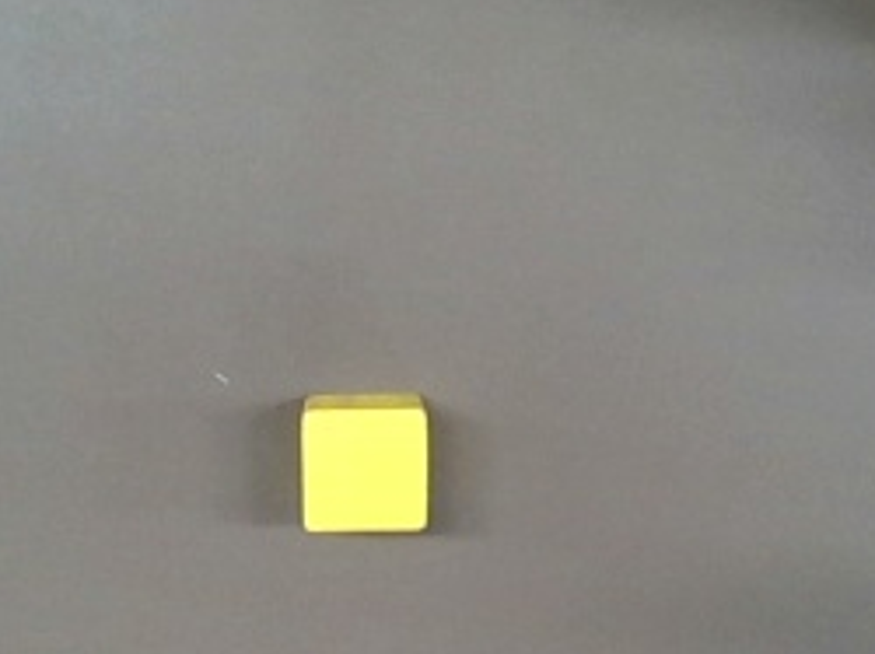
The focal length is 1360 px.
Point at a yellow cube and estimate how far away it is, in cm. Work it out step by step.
Position in the image: (358, 435)
Endpoints: (365, 396), (365, 529)
Apparent size = 529 - 396 = 133 px
True size ~ 5.3 cm
Distance = focal length * true size / apparent size = 1360 * 5.3 / 133 = 54.2 cm
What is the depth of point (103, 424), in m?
0.586
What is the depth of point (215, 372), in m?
0.582
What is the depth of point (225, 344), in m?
0.580
